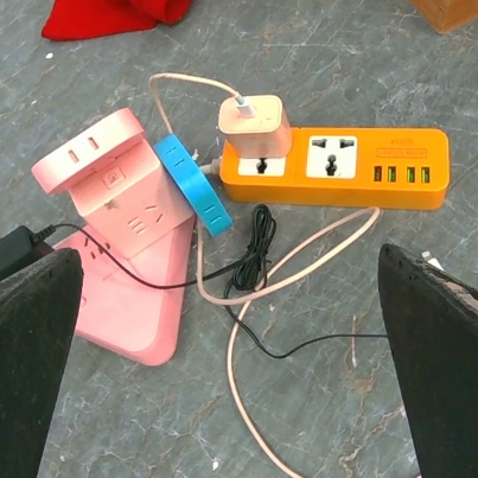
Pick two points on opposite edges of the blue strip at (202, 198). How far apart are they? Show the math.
Actual size ≈ 7.2 cm
Endpoints: (162, 139), (225, 231)
Size in pixels = √((225 − 162)² + (231 − 139)²) = 112 px
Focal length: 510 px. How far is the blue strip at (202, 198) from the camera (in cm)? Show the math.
Distance = focal length × actual size ÷ size in pixels = 510 × 7.2 ÷ 112 = 32.8 cm
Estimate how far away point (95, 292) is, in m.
0.346
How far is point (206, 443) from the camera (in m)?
0.330
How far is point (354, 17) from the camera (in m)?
0.449
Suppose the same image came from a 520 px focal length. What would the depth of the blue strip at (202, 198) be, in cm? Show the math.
Distance = focal length × actual size ÷ size in pixels = 520 × 7.2 ÷ 112 = 33.4 cm
